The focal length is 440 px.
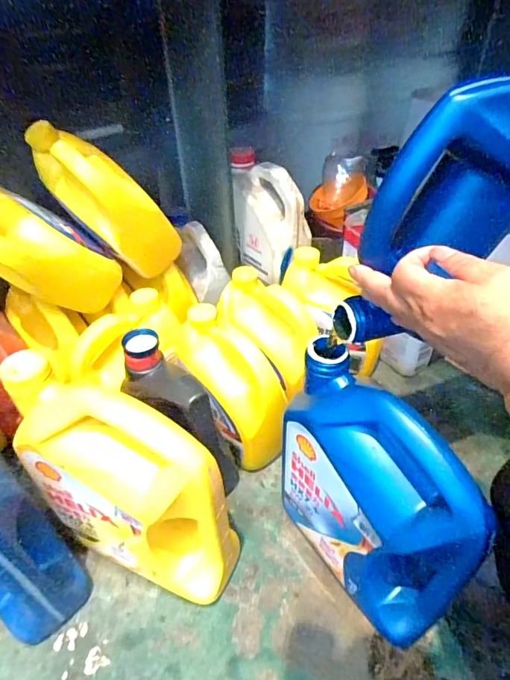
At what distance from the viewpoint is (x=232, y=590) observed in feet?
1.814

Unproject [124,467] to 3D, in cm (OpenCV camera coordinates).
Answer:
(-12.6, 12.4, 42.8)

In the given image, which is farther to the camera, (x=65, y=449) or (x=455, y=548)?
(x=65, y=449)

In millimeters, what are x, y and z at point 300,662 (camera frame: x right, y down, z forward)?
(51, 364, 499)

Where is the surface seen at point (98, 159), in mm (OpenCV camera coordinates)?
(-216, -249, 612)

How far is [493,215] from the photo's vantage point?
35.3 cm

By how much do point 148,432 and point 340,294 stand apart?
1.449 ft

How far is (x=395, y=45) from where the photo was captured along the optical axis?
1059 millimetres

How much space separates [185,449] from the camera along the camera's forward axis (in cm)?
40.1

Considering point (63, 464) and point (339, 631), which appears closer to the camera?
point (63, 464)

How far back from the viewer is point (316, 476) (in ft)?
1.598

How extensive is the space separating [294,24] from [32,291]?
0.715 m

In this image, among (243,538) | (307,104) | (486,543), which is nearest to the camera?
(486,543)

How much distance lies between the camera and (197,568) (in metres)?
0.522

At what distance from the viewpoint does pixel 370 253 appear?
14.86 inches

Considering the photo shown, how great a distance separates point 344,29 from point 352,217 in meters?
0.462

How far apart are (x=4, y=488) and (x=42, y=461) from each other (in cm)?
4.1

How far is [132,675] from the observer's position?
496 millimetres

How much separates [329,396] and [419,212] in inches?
7.40

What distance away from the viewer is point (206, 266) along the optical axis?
0.826 meters

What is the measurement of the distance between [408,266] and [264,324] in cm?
36.2

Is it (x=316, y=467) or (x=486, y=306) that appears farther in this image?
(x=316, y=467)

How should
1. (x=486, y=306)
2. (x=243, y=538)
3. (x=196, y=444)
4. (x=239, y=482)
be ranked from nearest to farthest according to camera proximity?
(x=486, y=306) → (x=196, y=444) → (x=243, y=538) → (x=239, y=482)
